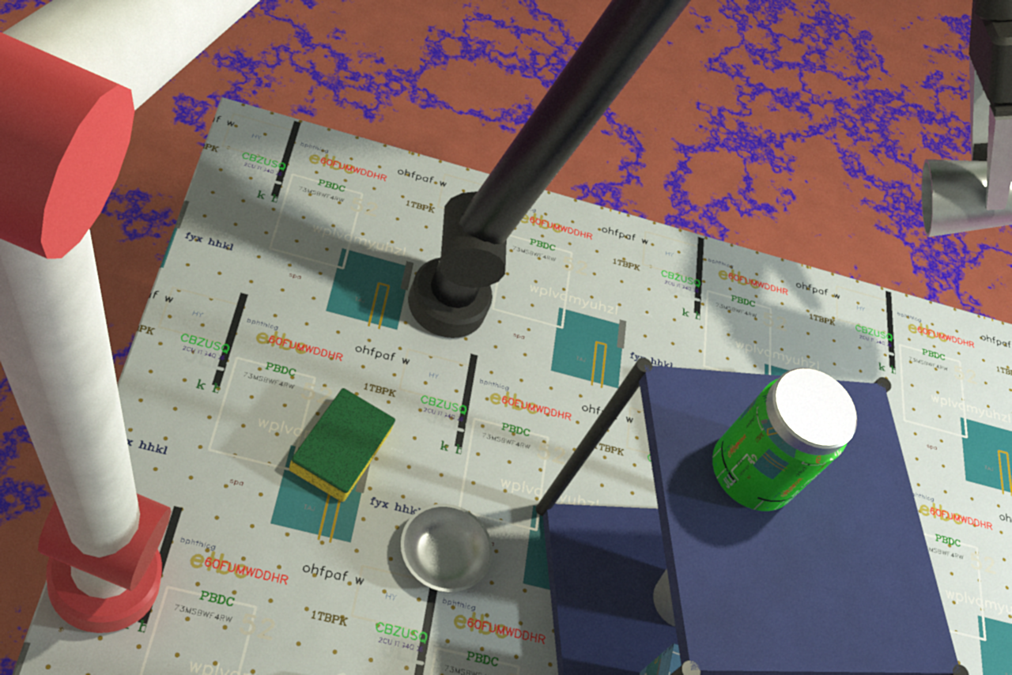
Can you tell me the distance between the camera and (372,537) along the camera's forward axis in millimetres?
1214

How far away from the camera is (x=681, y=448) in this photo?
101.0 centimetres

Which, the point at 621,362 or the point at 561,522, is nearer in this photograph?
the point at 561,522

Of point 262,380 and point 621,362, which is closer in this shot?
point 262,380

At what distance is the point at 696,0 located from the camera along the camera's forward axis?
2.807 meters

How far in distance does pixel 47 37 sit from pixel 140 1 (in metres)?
0.063

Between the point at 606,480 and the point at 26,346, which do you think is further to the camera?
the point at 606,480

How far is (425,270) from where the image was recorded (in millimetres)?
1354

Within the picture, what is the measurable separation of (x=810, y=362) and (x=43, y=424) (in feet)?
3.228

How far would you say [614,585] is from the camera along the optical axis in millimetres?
1239

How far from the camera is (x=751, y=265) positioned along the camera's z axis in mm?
1534

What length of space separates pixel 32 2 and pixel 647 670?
1750 millimetres

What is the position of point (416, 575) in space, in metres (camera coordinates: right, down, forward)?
(-0.084, 0.222, 1.183)

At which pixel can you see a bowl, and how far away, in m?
[446, 548], 1.224 m

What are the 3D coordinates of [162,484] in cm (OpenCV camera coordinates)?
(-32.2, 13.8, 118.4)

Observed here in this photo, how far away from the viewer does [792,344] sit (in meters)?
1.486

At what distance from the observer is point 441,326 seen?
4.384 feet

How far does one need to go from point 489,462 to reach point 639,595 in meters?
0.200
